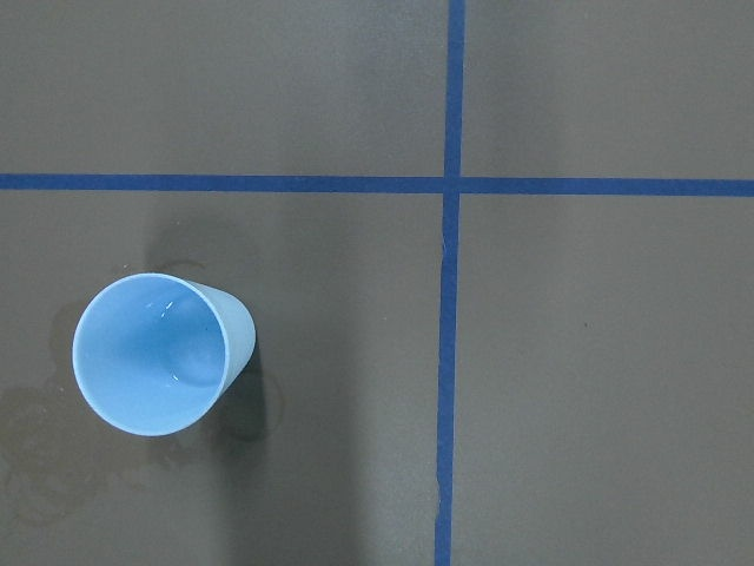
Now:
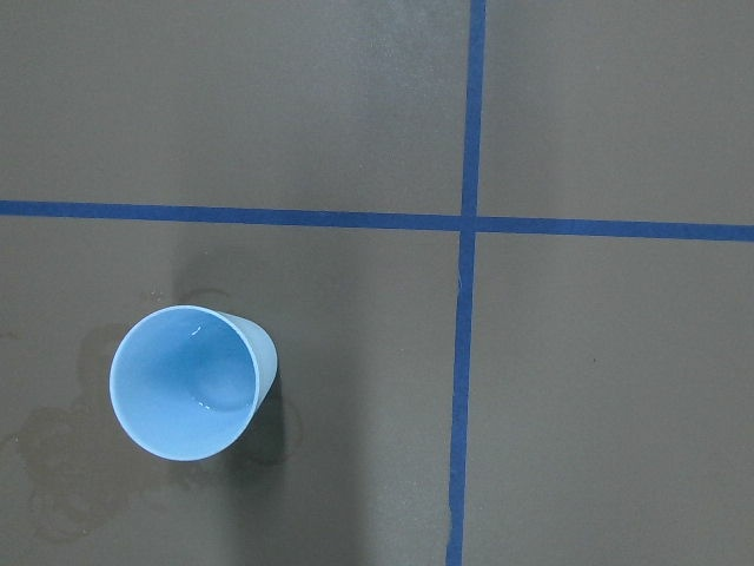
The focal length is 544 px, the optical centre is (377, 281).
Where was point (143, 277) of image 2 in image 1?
[114, 250]
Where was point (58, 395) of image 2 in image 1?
[31, 374]
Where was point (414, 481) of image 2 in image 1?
[400, 455]
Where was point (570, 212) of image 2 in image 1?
[559, 171]
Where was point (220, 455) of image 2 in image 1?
[198, 432]
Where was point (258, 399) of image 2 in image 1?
[229, 371]
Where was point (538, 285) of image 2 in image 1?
[527, 248]
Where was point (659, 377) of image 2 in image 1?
[654, 342]
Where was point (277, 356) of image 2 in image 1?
[255, 329]
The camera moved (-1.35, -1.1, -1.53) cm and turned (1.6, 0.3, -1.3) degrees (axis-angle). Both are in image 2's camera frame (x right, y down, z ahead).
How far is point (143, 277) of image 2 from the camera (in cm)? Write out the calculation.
Match in image 1: (114, 250)
Lens distortion: small
Corrected for the turn = (114, 250) rotated by (-1.6, -0.3, 1.3) degrees = (111, 259)
Shift in x = 111 − 143 = -32 px
Pixels from centre = 111 − 377 = -266 px
Depth = (focal length × move right − pixels from centre × move ahead) / shift = (544 × (-1.35) − (-266) × (-1.53)) / (-32) = (-734.4 − 406.98) / (-32) = -1141.38 / (-32) = 35.7 cm
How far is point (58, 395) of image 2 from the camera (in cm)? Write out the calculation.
Match in image 1: (31, 374)
Lens distortion: small
Corrected for the turn = (31, 374) rotated by (-1.6, -0.3, 1.3) degrees = (23, 382)
Shift in x = 23 − 58 = -35 px
Pixels from centre = 23 − 377 = -354 px
Depth = (focal length × move right − pixels from centre × move ahead) / shift = (544 × (-1.35) − (-354) × (-1.53)) / (-35) = (-734.4 − 541.62) / (-35) = -1276.02 / (-35) = 36.5 cm
